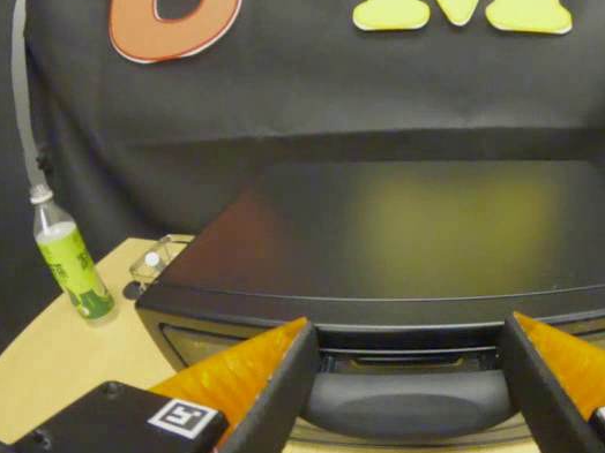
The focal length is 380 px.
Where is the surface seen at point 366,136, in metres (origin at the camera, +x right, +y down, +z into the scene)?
(0.086, -0.143, 0.504)

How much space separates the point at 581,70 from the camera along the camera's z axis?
396 mm

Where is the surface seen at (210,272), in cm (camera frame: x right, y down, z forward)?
(-4.9, 2.8, 19.3)

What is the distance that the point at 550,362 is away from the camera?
9.2 cm

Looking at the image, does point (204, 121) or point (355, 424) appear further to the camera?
point (204, 121)

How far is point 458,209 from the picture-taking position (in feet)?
0.738

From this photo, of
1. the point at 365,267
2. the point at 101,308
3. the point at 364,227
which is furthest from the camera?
the point at 101,308

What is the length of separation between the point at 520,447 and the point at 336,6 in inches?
24.70

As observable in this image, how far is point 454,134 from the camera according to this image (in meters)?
0.478

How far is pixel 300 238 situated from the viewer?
216 mm

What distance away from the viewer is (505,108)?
44.8 cm

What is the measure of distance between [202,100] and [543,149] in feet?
1.712

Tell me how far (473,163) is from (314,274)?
0.208 meters

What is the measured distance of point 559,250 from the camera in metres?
0.164

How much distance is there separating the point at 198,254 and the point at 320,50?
406mm

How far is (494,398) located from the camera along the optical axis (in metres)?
0.111

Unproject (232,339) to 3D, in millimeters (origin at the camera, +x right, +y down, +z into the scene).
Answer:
(-35, 59, 167)

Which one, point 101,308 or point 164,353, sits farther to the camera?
point 101,308

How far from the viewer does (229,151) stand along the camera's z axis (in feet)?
1.830

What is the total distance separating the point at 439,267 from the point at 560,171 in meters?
0.192

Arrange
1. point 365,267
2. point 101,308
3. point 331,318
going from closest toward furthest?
point 331,318 < point 365,267 < point 101,308

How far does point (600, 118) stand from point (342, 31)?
422 millimetres

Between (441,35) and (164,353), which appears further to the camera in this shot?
(441,35)
